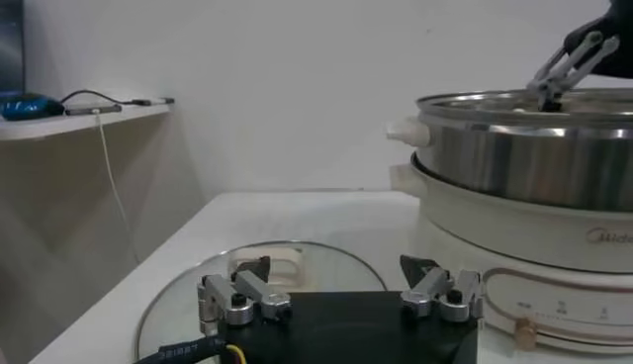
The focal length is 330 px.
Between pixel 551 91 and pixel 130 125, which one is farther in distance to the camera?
pixel 130 125

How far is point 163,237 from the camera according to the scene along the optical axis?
838 millimetres

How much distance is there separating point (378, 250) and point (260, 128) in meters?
0.388

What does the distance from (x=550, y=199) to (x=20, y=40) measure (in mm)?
973

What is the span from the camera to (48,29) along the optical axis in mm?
699

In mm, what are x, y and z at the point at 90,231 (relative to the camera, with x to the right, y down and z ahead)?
(-606, 124, 851)

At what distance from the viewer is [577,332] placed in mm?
279

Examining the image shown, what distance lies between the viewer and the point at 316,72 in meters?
0.668

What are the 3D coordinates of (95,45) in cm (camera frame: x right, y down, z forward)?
(-48.9, -30.3, 70.1)

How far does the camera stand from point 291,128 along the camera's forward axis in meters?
0.711

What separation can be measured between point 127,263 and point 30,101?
520 millimetres

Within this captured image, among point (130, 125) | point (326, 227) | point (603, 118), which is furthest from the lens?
point (130, 125)

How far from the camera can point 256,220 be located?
615 millimetres

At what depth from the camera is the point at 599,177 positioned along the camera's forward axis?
235 mm

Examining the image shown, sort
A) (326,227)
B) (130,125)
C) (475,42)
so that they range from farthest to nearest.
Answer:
(130,125) → (475,42) → (326,227)

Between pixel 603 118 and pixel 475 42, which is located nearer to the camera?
pixel 603 118

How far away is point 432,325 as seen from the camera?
150mm

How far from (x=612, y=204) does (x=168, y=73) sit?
2.499 feet

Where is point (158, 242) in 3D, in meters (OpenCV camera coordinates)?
(-0.420, 0.150, 0.844)

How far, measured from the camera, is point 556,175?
0.247 metres

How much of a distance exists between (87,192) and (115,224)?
102 millimetres

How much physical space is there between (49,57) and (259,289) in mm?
861
